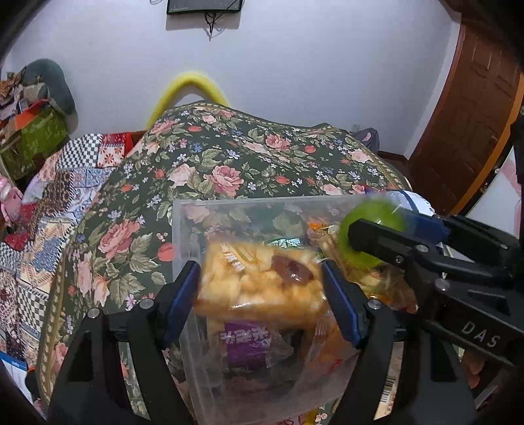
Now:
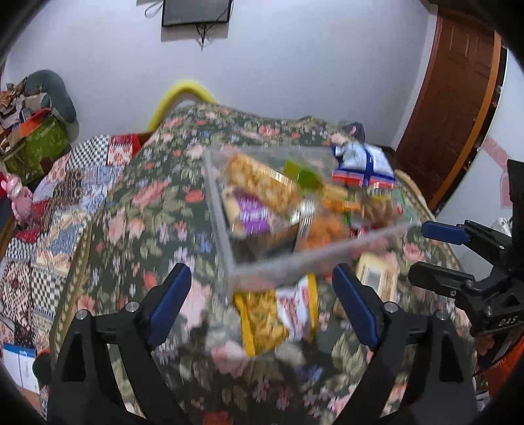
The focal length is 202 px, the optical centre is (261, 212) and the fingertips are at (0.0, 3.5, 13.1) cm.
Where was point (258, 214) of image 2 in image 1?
[249, 334]
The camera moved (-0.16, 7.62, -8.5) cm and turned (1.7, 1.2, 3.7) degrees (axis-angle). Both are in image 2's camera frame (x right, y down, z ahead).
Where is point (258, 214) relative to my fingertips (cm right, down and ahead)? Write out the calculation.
In image 1: (249, 334)
Lens distortion: too large to triangulate
Depth ≈ 18.7 cm
Right of the camera = (x - centre x) · depth / focal length = (258 - 261) · 18.7 / 202 = -0.3 cm
Down from the camera = (y - centre y) · depth / focal length = (214 - 212) · 18.7 / 202 = 0.2 cm
Offset = (right, down, depth) - fingertips = (-0.3, 0.2, 18.7) - (0.0, 3.5, 13.1) = (-0.3, -3.3, 5.6) cm
Between the fingers? no
